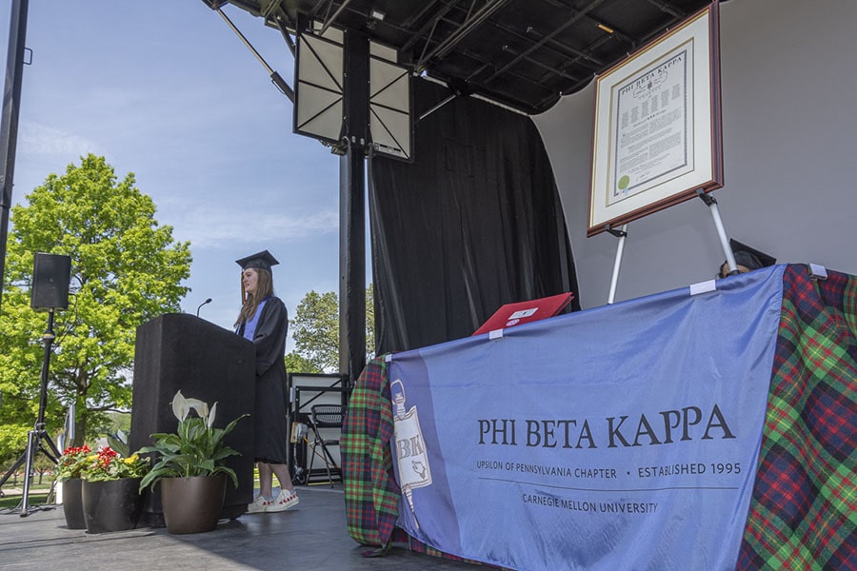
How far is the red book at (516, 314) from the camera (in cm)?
226.8
